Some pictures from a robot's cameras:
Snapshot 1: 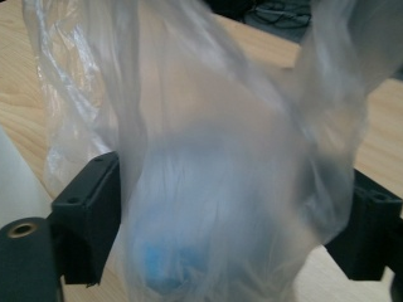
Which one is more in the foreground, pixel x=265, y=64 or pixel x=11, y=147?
pixel x=11, y=147
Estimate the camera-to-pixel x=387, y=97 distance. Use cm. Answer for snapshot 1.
37.7 cm
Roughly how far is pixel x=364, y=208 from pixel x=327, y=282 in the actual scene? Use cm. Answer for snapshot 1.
19.2 cm
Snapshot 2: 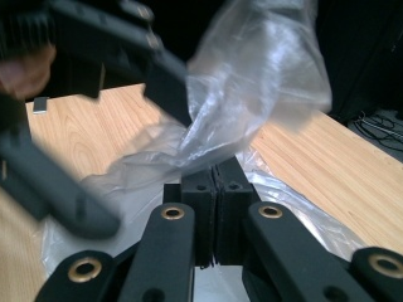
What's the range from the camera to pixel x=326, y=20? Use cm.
141.4 cm
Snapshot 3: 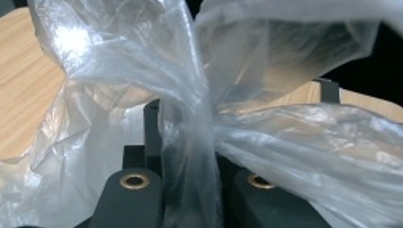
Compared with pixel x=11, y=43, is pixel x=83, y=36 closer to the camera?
yes
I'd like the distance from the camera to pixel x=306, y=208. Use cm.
6.9 cm
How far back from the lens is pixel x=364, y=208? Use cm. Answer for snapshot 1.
7.4 cm
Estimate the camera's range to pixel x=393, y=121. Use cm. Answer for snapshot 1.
34.8 cm
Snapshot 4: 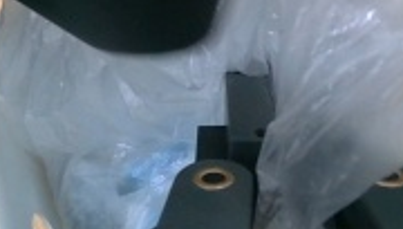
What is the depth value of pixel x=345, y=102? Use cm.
8.1 cm
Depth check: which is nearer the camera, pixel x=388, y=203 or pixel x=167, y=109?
pixel x=388, y=203
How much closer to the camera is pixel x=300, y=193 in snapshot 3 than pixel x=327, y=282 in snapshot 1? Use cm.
15.6 cm
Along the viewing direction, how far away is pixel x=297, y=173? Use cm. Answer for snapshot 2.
42.3 cm
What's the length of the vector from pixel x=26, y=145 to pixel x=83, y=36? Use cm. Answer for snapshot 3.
27.9 cm
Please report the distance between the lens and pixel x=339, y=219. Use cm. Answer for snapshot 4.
7.5 cm
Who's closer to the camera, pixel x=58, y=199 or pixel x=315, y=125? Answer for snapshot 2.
pixel x=58, y=199
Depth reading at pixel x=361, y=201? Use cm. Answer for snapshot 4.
6.8 cm
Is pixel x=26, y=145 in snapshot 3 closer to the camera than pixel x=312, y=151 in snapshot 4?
no
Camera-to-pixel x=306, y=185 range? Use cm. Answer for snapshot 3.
7.5 cm
